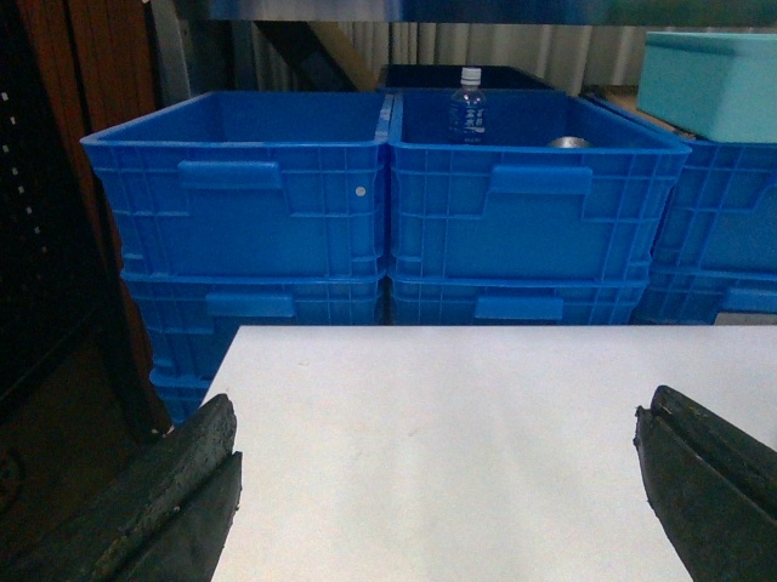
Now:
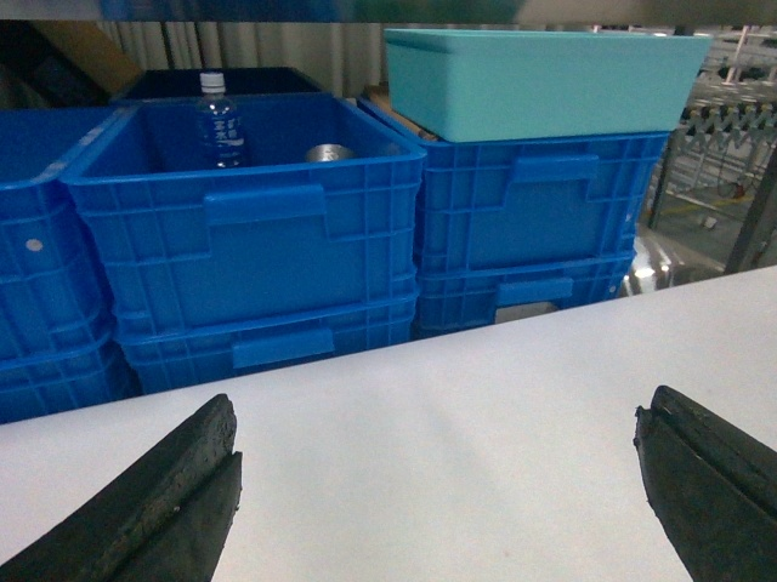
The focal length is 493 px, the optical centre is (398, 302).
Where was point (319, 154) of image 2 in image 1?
[563, 145]
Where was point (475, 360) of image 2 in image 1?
[699, 352]
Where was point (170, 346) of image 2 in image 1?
[429, 289]
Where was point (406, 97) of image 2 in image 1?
[661, 97]
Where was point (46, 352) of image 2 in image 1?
[343, 276]
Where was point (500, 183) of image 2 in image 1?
[755, 186]
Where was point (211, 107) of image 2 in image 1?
[465, 97]
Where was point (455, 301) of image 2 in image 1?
[678, 297]
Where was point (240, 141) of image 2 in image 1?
[483, 129]
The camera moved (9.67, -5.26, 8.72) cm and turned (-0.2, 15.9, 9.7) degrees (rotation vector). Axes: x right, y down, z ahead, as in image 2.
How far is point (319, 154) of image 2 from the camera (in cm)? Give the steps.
Same point in image 1: (563, 145)
Lens distortion: small
With the camera's turn undone = (563, 145) rotated by (0.2, -15.9, -9.7) degrees = (394, 137)
Shift in x = 394 − 319 = 75 px
Pixels from centre = 394 − 398 = -4 px
Depth = (focal length × move right − pixels from centre × move ahead) / shift = (493 × 9.67 − (-4) × 8.72) / 75 = (4767.31 − (-34.88)) / 75 = 4802.19 / 75 = 64.0 cm
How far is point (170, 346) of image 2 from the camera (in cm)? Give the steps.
Same point in image 1: (429, 289)
Lens distortion: small
With the camera's turn undone = (429, 289) rotated by (0.2, -15.9, -9.7) degrees = (288, 294)
Shift in x = 288 − 170 = 118 px
Pixels from centre = 288 − 398 = -110 px
Depth = (focal length × move right − pixels from centre × move ahead) / shift = (493 × 9.67 − (-110) × 8.72) / 118 = (4767.31 − (-959.2)) / 118 = 5726.51 / 118 = 48.5 cm
